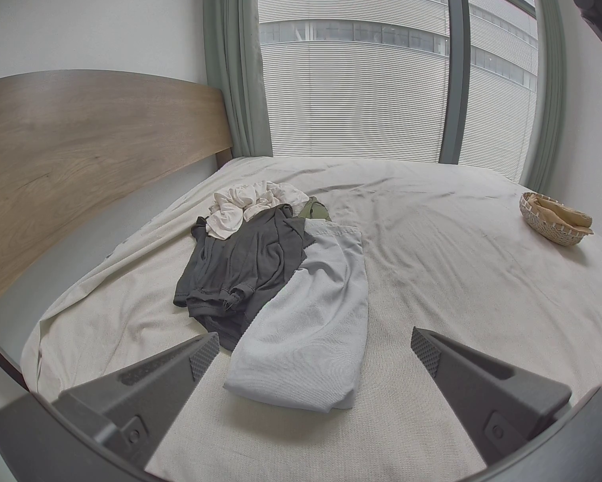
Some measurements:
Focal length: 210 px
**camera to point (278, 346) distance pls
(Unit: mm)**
I'd estimate 196 mm.

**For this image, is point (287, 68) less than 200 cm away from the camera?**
yes

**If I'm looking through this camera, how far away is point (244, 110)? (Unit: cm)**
Point (244, 110) sits about 113.1 cm away.

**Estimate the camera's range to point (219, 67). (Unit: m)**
About 0.966 m.

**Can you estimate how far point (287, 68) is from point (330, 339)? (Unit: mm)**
Around 1551 mm, point to point.

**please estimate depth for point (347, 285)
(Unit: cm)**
It's roughly 31.8 cm from the lens.

